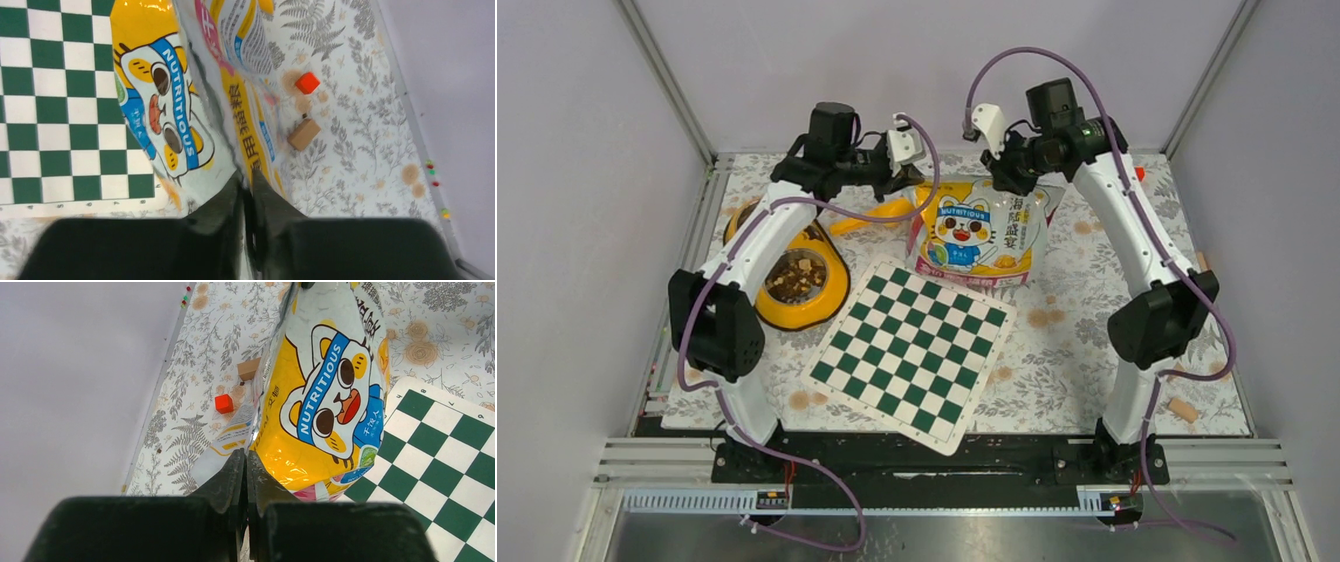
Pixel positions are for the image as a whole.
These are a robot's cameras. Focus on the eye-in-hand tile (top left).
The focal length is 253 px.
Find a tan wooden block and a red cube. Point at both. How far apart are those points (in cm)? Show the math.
Tan wooden block: pixel (303, 134), depth ≈ 40.0 cm
Red cube: pixel (307, 83), depth ≈ 39.2 cm
Offset across the image ≈ 8.0 cm
Depth offset = 40.0 - 39.2 = 0.8 cm
Total distance = sqrt(offset across the image^2 + depth offset^2) = sqrt(8.0^2 + 0.8^2) = 8.0 cm
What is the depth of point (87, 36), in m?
0.342
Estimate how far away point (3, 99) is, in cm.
33.0
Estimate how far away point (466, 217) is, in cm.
48.7
